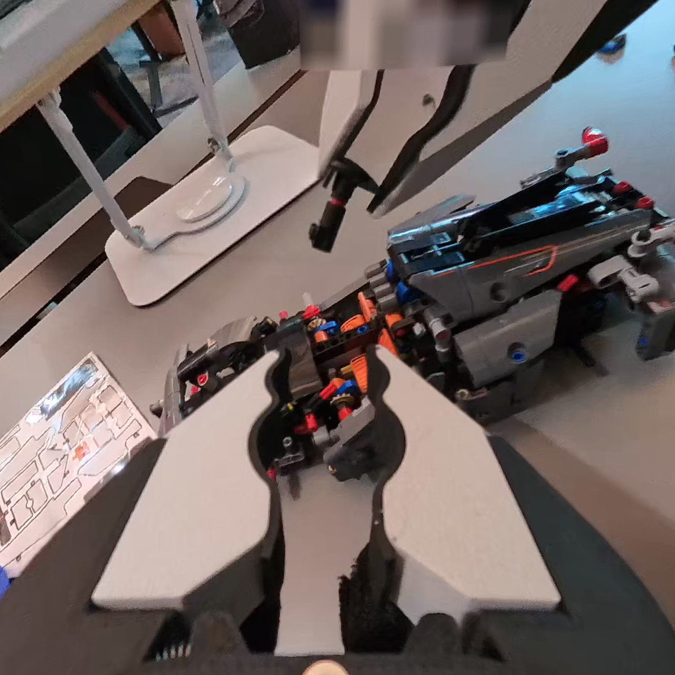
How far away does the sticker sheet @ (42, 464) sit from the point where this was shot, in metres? 0.299 m
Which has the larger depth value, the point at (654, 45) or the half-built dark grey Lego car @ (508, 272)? the point at (654, 45)
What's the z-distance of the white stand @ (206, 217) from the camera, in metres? 0.420 m
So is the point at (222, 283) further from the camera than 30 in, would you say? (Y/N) N
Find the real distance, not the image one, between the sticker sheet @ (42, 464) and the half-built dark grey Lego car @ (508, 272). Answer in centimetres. 33.3 cm
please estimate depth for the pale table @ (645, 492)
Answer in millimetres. 167 mm
